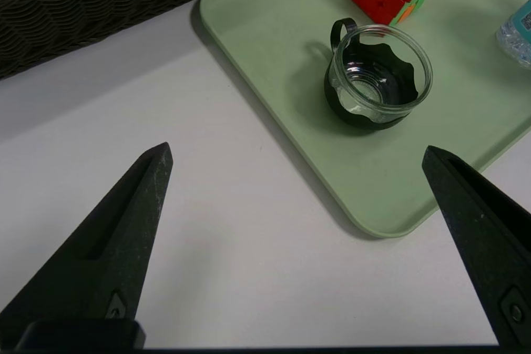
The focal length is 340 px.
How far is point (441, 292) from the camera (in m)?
0.249
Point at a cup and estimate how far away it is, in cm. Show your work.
Location: (379, 71)
Edge pixels: (371, 130), (385, 25)
Size in pixels = √((385 − 371)² + (130 − 25)²) = 106 px
Real size ≈ 8.3 cm
Depth = focal length × real size / size in pixels = 340 × 8.3 / 106 = 26.6 cm
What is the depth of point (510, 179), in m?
0.293
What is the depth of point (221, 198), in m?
0.250
